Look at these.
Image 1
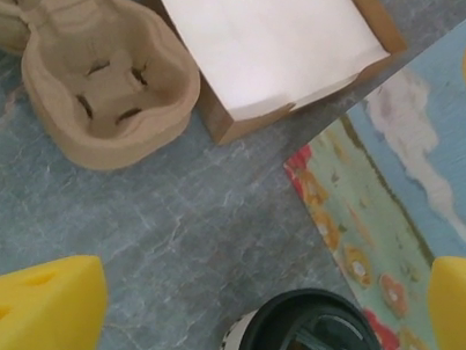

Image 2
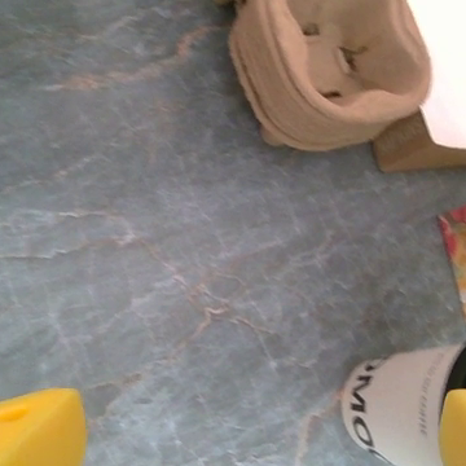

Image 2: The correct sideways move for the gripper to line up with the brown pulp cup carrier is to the right.
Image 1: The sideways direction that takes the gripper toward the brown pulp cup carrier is left.
